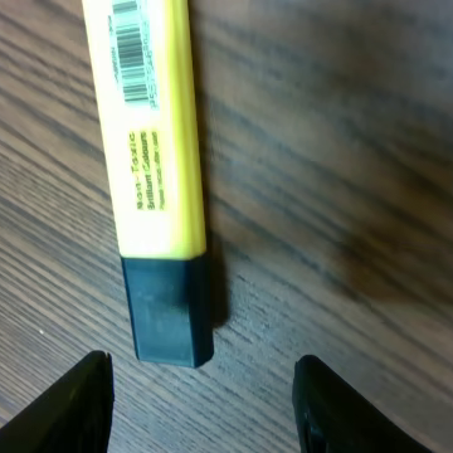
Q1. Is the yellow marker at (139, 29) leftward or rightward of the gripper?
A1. Left.

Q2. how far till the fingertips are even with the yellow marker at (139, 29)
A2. 1.2 inches.

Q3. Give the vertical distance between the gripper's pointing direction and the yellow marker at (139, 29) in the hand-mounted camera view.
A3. Up by 2.9 inches.

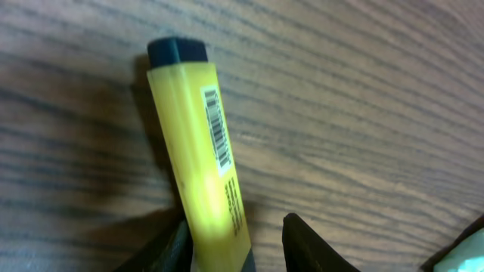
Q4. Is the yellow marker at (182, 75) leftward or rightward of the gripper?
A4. Left.

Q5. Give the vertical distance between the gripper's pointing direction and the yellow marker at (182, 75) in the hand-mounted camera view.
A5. Up by 2.3 inches.

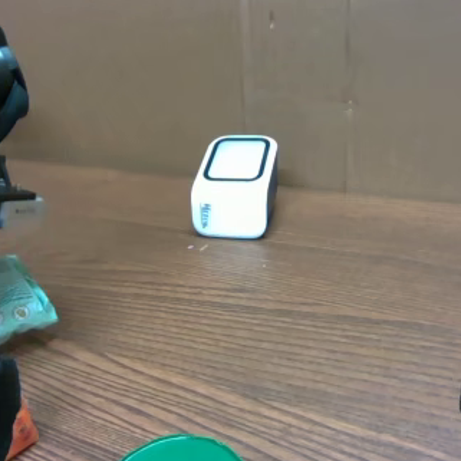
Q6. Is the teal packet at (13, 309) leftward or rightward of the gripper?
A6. Left.

